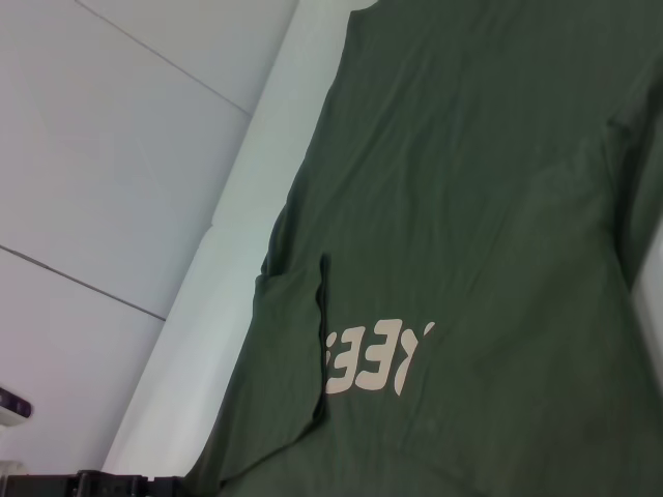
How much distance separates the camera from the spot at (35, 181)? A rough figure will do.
It's 90 cm away.

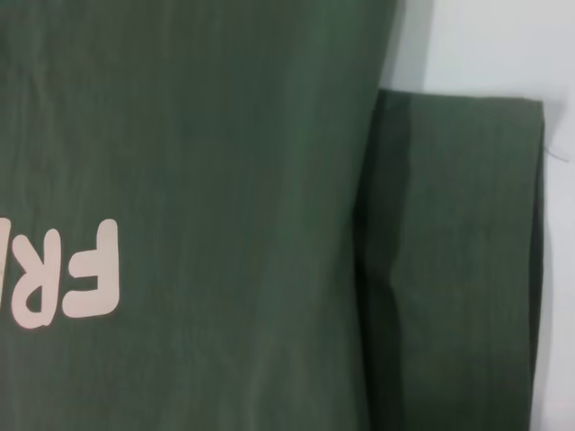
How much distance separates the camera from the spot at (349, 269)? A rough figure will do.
It's 21 cm away.

